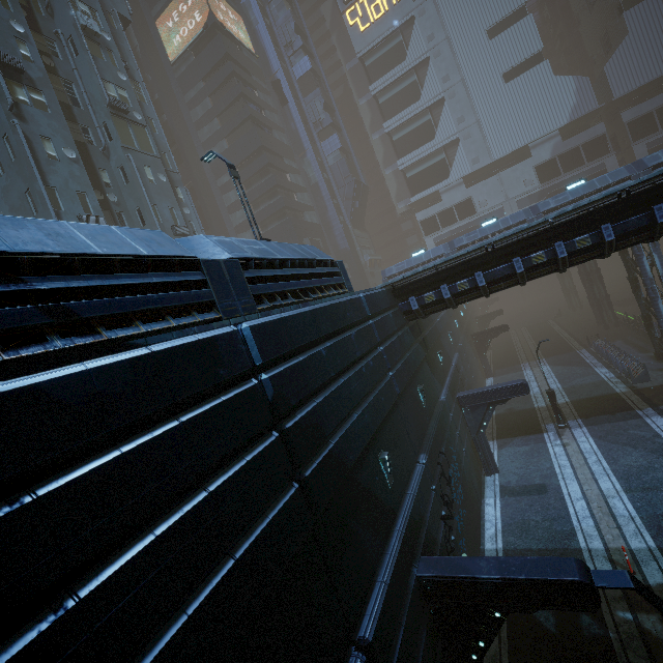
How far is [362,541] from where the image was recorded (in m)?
6.99

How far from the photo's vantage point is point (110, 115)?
2189cm

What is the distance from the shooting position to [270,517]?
192 inches

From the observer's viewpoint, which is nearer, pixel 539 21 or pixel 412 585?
pixel 412 585

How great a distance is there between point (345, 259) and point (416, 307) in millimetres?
36527

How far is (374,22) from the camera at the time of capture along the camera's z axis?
160 ft

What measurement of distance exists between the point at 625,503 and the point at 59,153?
3244 centimetres

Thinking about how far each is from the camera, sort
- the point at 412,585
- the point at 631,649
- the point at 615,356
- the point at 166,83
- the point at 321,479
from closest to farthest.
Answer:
the point at 321,479 < the point at 412,585 < the point at 631,649 < the point at 615,356 < the point at 166,83

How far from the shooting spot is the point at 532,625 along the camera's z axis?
35.0ft

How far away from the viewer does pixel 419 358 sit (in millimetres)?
14531

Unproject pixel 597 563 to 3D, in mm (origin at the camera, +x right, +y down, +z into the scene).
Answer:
(9481, 8261, 11828)

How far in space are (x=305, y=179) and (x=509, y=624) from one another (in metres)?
50.6

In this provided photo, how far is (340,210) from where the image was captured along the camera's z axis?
50.3 meters

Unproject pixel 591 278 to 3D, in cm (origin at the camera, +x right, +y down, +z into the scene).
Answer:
(2769, -569, 3538)

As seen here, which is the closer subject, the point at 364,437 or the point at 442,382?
the point at 364,437

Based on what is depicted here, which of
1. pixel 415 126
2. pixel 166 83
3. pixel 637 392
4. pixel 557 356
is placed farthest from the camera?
pixel 415 126

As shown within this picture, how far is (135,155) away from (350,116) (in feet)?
185

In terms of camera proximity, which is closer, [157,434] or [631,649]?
[157,434]

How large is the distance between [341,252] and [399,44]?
31359 millimetres

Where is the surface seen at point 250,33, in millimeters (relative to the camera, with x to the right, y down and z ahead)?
(-11859, -43434, 48344)

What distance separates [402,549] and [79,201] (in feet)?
74.3

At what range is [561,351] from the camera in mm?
34406

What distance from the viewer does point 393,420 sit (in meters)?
10.5
